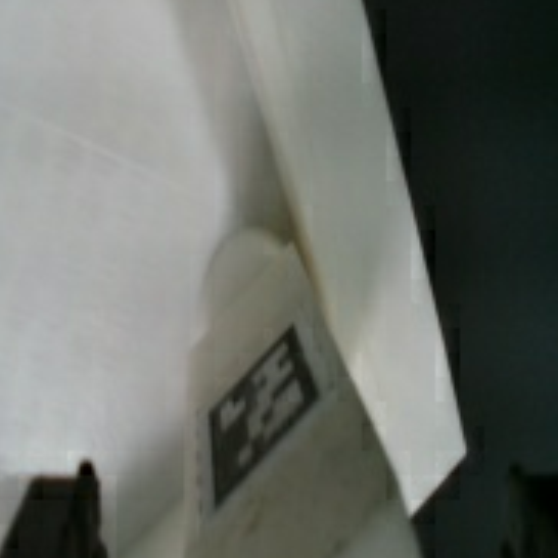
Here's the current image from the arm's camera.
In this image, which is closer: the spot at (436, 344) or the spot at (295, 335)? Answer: the spot at (295, 335)
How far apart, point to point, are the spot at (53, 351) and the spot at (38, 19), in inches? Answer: roughly 2.1 inches
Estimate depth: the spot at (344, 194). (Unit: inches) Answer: roughly 4.9 inches
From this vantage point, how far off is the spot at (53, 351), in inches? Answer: roughly 5.6 inches
